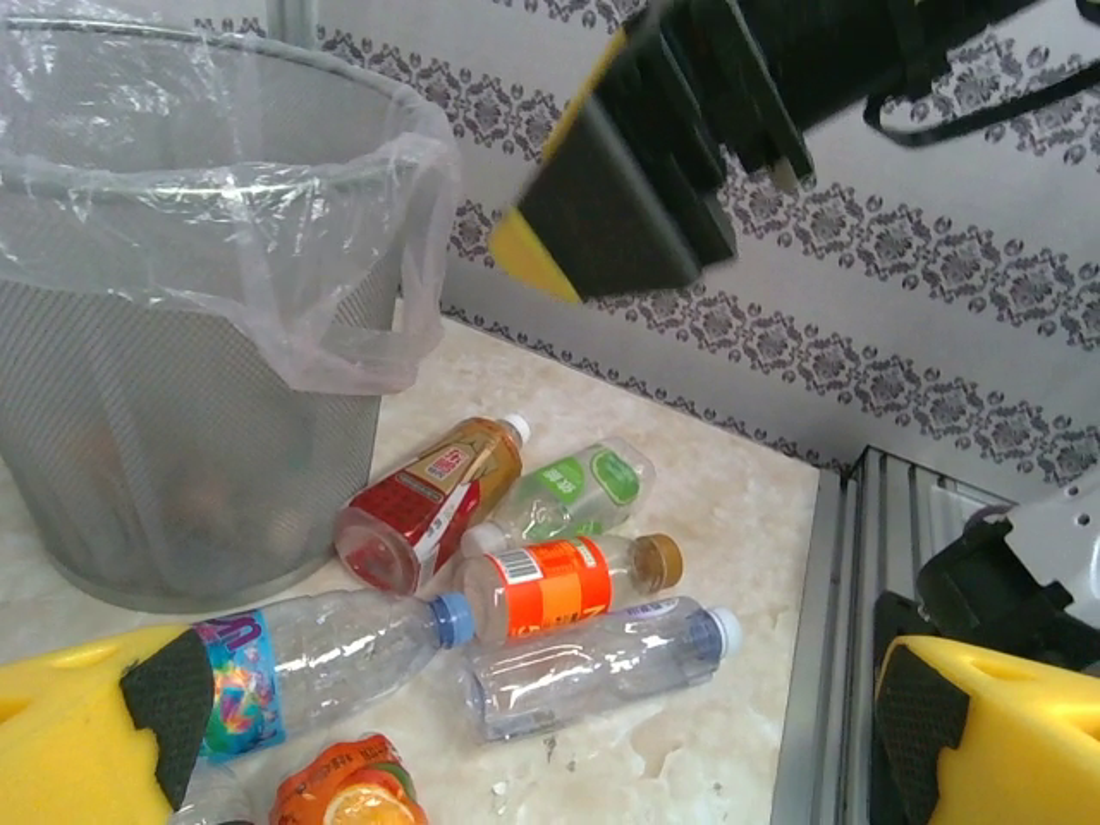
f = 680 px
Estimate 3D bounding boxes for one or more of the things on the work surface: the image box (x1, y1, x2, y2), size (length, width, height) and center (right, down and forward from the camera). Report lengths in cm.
clear plastic bottle: [462, 596, 742, 741], [17.3, 4.4, 5.2], [3.4, 15.6, 40.7] cm

